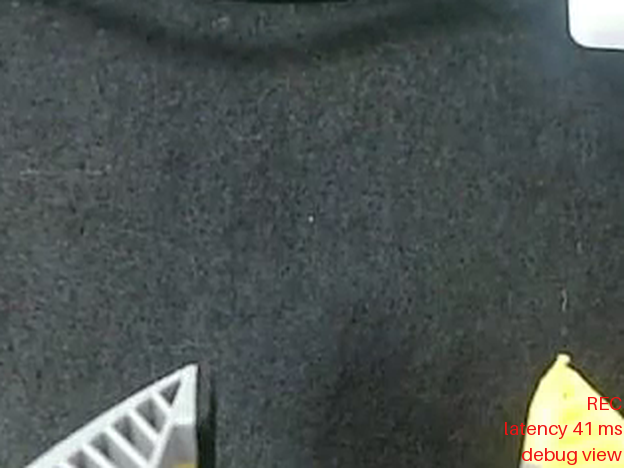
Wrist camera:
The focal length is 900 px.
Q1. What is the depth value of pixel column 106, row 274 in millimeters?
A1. 163

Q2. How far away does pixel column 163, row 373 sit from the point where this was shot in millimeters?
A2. 160

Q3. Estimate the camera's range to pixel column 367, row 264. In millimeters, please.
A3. 163

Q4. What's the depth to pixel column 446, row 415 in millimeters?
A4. 157

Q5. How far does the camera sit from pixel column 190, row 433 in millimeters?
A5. 114

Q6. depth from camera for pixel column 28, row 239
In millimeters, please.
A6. 165

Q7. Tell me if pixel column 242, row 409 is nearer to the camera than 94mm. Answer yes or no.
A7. no

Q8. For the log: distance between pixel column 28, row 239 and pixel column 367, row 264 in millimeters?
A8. 63

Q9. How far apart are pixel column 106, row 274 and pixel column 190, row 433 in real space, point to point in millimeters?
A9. 57

